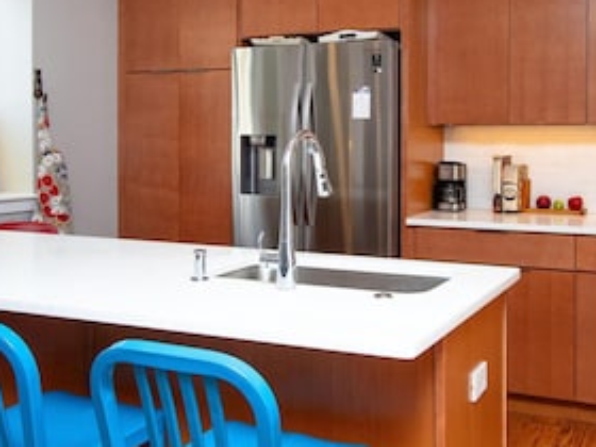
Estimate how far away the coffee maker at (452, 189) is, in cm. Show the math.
Endpoints: (450, 160), (449, 211)
Real size ≈ 26.9 cm
Size in pixels = √((450 − 449)² + (211 − 160)²) = 51 px
Focal length ≈ 770 px
Depth = focal length × real size / size in pixels = 770 × 26.9 / 51 = 406.1 cm
